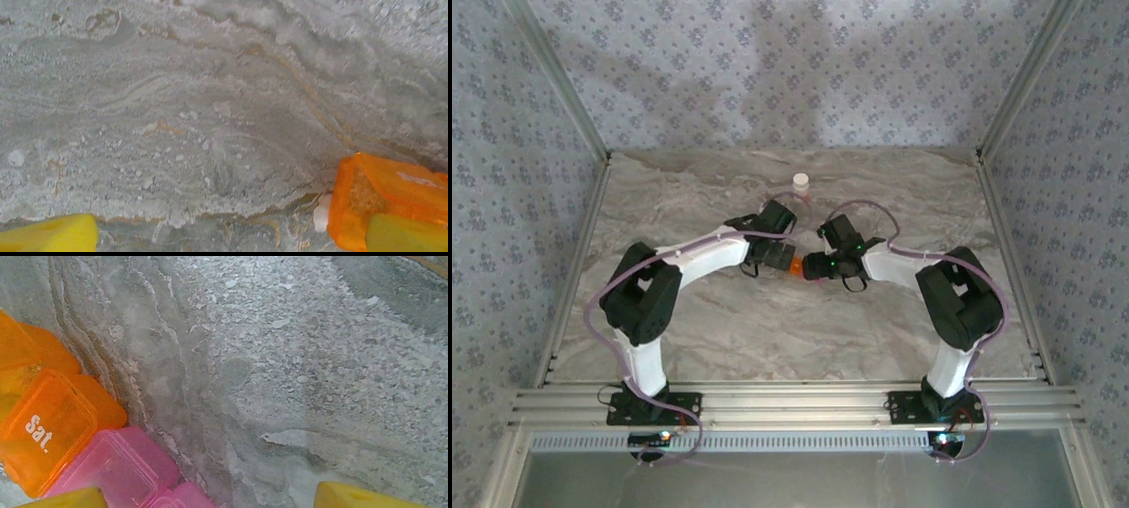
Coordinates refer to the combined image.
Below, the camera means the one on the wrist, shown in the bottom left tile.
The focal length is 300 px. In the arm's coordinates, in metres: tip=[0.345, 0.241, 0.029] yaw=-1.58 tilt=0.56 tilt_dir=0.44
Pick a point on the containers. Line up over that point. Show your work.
Containers: pixel (46, 430)
Spot straight below the gripper: (219, 486)
Error right in the picture ≈ -0.054 m
Error up in the picture ≈ 0.022 m
Picture right, in the arm's axes = (cos(yaw), sin(yaw)) = (cos(-1.58), sin(-1.58)) = (-0.009, -1.000)
Picture up, in the arm's axes = (-sin(yaw), cos(yaw)) = (1.000, -0.009)
Move = error right · picture right + error up · picture up = -0.054 · (-0.009, -1.000) + 0.022 · (1.000, -0.009) = (0.022, 0.054) m
Goal = tip + move = (0.345, 0.241) + (0.022, 0.054) = (0.367, 0.295) m
Distance to move = √(0.022² + 0.054²) = 0.058 m
Already lined up (within 0.02 m)? 0.058 ≥ 0.02, so no
